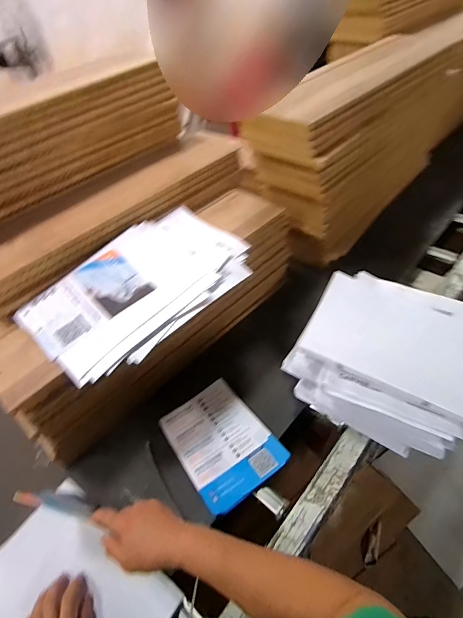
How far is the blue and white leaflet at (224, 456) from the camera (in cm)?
66.2
